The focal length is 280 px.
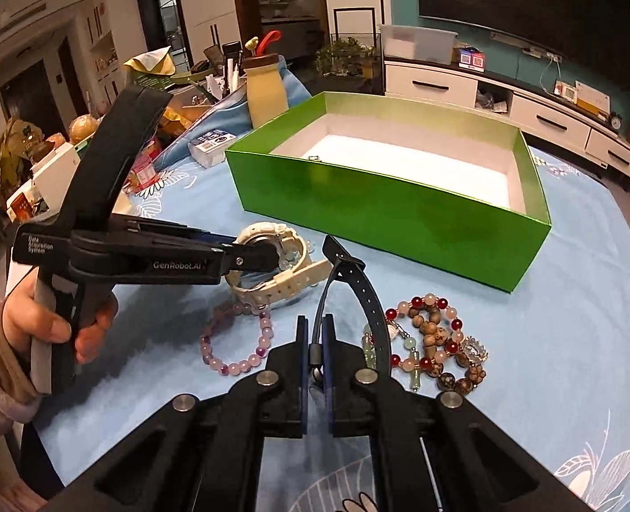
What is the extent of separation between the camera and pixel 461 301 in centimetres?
18.4

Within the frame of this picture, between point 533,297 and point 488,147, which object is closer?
point 533,297

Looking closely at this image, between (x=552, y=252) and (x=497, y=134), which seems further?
(x=497, y=134)

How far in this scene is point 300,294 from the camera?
0.204 meters

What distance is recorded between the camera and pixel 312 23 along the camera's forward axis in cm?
273.3

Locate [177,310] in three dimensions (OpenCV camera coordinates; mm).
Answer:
(-112, 45, 202)

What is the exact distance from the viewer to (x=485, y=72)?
1.199 metres

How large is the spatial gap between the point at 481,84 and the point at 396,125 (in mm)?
1590

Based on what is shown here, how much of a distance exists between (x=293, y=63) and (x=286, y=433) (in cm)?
371.7

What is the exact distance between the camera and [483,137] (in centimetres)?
27.3

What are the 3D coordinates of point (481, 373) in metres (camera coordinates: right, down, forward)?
(0.104, 0.074, 0.137)

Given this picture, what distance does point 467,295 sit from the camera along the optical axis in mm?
186

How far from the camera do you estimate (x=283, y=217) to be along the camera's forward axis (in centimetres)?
25.8

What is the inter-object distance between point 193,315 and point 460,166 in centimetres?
34.5

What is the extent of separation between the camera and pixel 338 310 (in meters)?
0.192

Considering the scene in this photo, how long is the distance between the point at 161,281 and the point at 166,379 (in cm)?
9.1

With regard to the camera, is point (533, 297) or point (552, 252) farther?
point (552, 252)

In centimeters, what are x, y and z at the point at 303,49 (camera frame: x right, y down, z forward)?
(-15.1, -271.9, 286.7)

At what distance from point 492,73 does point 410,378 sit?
1.988 metres

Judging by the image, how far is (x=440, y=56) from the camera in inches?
47.57

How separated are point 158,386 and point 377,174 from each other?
0.213 meters

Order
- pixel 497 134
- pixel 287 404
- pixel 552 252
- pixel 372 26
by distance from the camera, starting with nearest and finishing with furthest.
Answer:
pixel 287 404 < pixel 552 252 < pixel 497 134 < pixel 372 26

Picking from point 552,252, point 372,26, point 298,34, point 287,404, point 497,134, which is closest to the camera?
point 287,404
